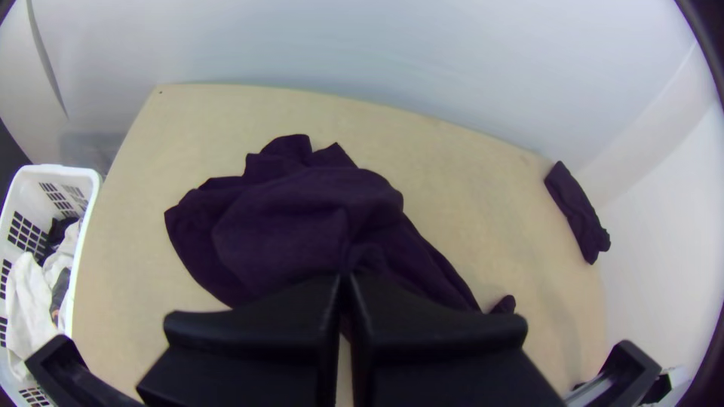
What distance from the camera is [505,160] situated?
1.767 feet

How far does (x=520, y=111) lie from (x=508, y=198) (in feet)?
0.884

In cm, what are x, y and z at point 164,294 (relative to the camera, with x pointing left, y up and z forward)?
(22.5, -10.8, 25.7)

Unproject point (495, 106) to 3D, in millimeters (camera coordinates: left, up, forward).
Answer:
(-376, 253, 532)

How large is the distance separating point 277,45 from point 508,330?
49.2cm

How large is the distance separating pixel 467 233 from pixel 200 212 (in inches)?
16.13

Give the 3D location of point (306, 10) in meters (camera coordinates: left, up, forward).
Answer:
(0.060, 0.323, 0.330)

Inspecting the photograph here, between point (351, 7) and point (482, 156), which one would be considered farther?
point (482, 156)

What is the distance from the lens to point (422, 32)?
1.226 feet

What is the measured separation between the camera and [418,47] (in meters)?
0.407

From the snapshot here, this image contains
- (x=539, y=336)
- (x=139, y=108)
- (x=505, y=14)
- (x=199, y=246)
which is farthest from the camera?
(x=139, y=108)

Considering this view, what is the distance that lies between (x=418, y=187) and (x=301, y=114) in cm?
24.0

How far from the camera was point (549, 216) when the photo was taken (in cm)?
49.9

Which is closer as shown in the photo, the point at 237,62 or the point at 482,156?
the point at 237,62

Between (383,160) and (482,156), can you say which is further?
(482,156)

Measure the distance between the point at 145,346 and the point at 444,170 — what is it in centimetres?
55.4

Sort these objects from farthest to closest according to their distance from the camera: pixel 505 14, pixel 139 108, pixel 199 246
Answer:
pixel 139 108
pixel 505 14
pixel 199 246

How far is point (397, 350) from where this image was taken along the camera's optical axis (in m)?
0.039

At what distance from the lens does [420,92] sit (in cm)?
50.5

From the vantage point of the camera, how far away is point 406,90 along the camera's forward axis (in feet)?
1.641

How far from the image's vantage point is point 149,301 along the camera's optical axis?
246 mm

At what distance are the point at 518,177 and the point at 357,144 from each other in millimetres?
410

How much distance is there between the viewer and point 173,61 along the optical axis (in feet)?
1.189
